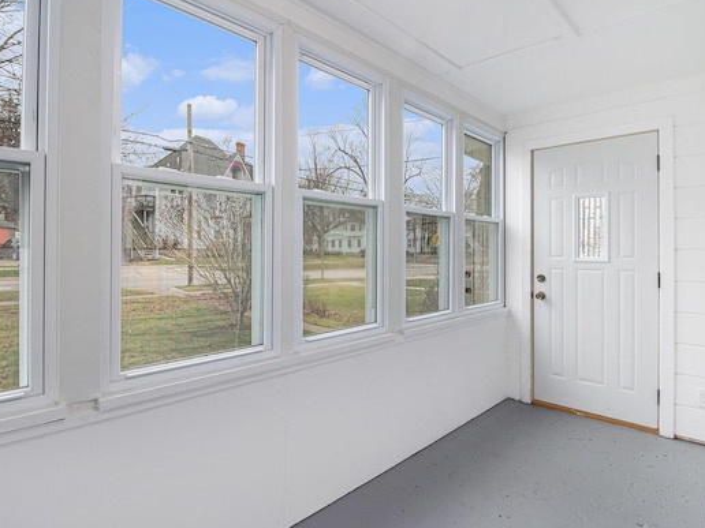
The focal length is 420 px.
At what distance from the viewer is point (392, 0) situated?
2.03 metres

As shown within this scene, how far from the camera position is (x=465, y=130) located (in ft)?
11.2

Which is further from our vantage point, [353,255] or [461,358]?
[461,358]

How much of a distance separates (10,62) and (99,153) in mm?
351

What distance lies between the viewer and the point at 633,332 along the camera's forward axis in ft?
10.6

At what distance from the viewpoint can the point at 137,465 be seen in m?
1.42

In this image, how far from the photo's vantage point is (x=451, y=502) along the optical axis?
2.19 meters

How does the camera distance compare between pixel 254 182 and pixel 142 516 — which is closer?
pixel 142 516

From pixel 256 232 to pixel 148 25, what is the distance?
89cm

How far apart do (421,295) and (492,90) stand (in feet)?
5.29

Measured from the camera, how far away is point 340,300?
234 cm

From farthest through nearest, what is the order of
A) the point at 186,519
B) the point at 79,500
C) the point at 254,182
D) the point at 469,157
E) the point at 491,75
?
the point at 469,157, the point at 491,75, the point at 254,182, the point at 186,519, the point at 79,500

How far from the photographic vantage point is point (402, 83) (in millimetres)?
2655

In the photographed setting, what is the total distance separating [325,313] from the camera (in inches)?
88.3

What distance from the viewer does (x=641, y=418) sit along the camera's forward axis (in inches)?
126

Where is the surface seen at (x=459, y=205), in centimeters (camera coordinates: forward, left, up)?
(321, -79, 43)

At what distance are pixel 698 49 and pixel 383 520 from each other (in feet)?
10.4

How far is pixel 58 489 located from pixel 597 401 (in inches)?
140

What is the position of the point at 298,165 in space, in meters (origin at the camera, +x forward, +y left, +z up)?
(2.06, 0.27, 0.48)

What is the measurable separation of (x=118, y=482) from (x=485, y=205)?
327 cm

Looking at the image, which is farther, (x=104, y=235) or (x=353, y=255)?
(x=353, y=255)

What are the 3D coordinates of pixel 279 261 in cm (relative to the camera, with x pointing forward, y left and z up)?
(191, 34, 1)

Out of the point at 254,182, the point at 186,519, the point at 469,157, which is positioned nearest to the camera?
the point at 186,519
